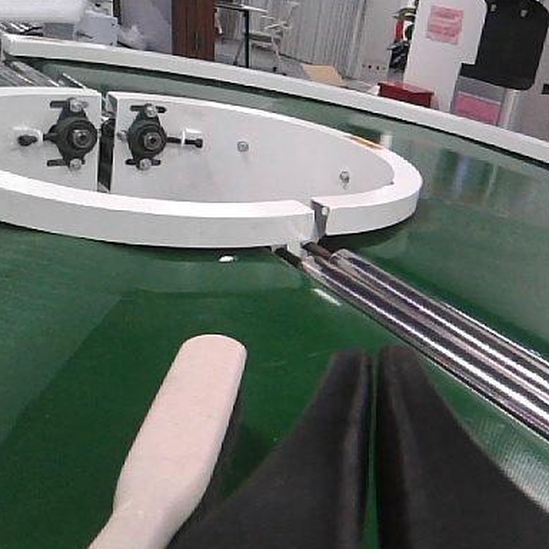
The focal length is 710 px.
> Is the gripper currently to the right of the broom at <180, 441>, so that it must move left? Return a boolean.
True
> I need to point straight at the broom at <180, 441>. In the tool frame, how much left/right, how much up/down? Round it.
Move the gripper 8 centimetres to the left and 13 centimetres down.
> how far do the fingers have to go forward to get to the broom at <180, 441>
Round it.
About 16 centimetres, forward only.
